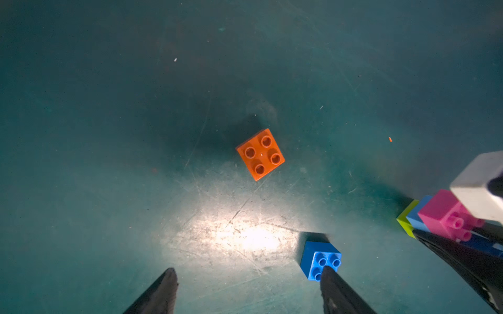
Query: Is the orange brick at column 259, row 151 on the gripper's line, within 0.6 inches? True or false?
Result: false
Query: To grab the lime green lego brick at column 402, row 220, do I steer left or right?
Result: The lime green lego brick at column 402, row 220? right.
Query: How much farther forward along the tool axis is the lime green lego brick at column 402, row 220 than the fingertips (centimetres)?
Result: About 9.1 centimetres.
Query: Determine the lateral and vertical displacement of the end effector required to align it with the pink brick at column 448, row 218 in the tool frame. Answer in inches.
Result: The sideways and vertical offset from the gripper's axis to the pink brick at column 448, row 218 is 7.1 inches right and 0.9 inches down.
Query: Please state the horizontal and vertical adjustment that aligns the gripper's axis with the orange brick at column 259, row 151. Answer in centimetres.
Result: It's 0.9 centimetres right and 3.0 centimetres up in the gripper's frame.
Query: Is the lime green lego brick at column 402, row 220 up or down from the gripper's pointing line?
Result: The gripper should go down.
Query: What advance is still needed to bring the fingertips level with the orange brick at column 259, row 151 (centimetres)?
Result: 7.7 centimetres ahead.
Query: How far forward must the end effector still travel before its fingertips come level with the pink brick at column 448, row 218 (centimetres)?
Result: It's 5.9 centimetres.
